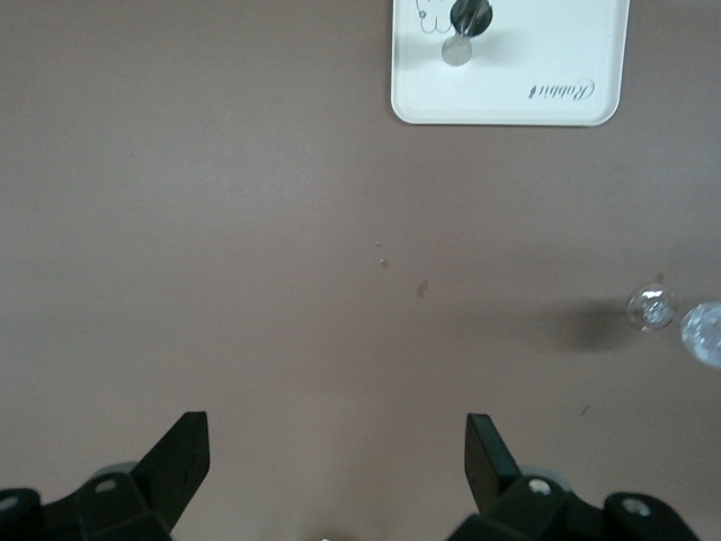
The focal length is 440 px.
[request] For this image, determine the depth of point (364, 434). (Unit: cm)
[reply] 69.0 cm
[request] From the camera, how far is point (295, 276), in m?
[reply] 0.655 m
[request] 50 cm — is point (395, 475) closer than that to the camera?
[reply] No
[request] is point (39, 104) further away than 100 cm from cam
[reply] No
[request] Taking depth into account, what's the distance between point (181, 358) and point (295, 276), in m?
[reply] 0.227 m
